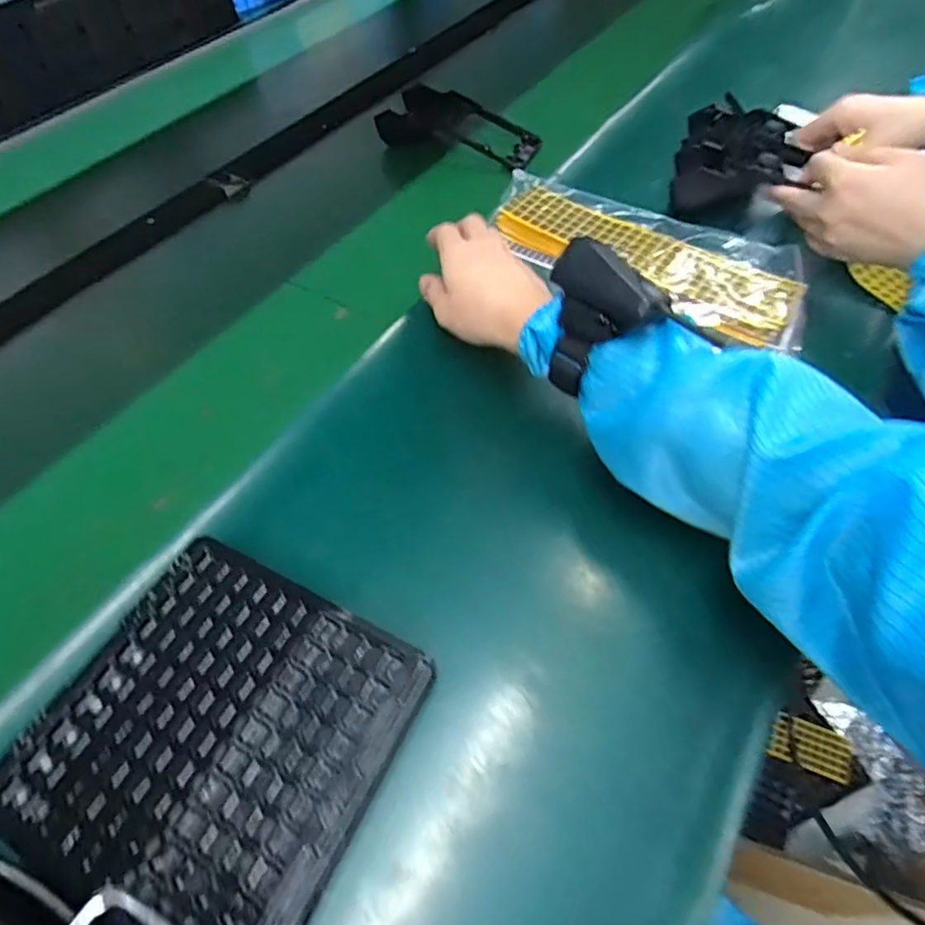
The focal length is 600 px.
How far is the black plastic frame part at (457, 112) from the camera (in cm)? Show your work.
Opposite edges: (376, 115), (541, 147)
Actual span ≈ 19.0 cm
Span in pixels = sqrt((541 - 376)^2 + (147 - 115)^2) = 168 px
Depth = focal length * actual span / span in pixels = 600 * 19.0 / 168 = 67.9 cm
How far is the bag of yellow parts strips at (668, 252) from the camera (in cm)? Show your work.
Opposite edges: (492, 220), (804, 305)
Actual span ≈ 29.1 cm
Span in pixels = sqrt((804 - 492)^2 + (305 - 220)^2) = 323 px
Depth = focal length * actual span / span in pixels = 600 * 29.1 / 323 = 54.1 cm
